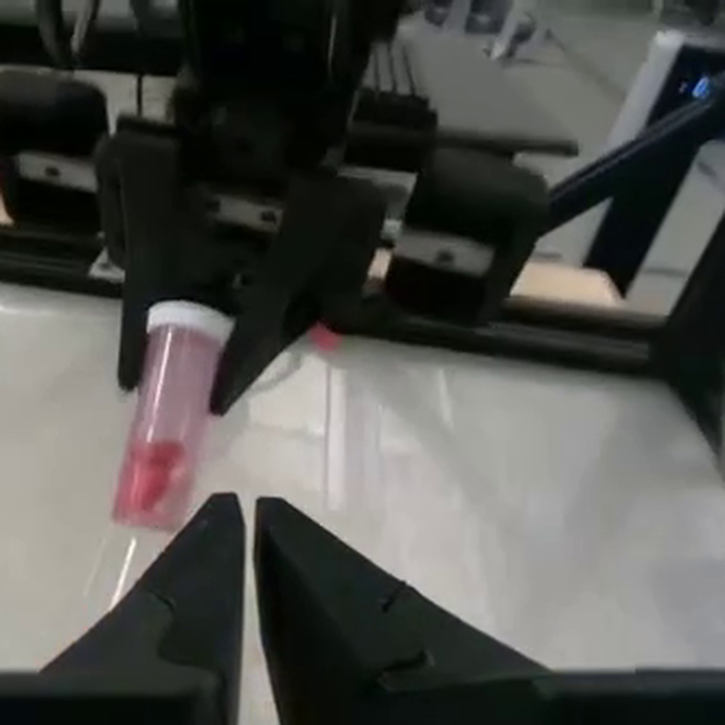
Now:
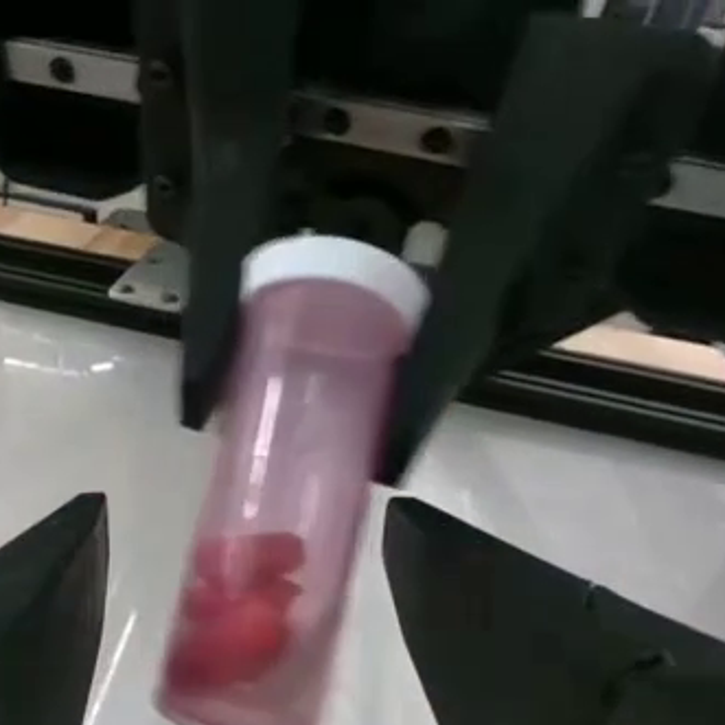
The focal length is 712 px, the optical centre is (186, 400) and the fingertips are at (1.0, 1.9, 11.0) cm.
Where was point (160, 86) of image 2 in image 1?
[109, 193]
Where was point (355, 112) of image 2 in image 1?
[223, 200]
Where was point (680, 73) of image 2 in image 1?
[373, 202]
